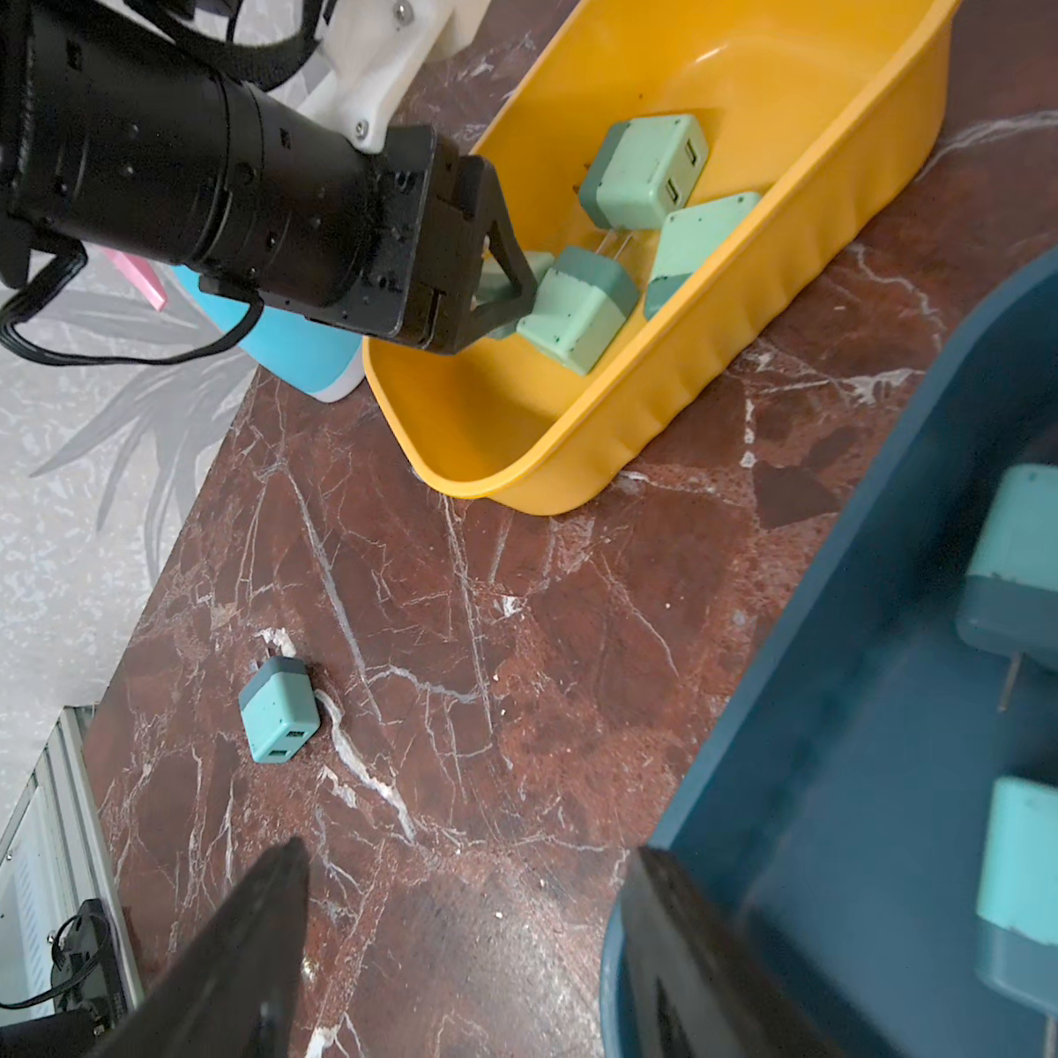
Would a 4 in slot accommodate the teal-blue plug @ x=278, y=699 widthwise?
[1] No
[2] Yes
2
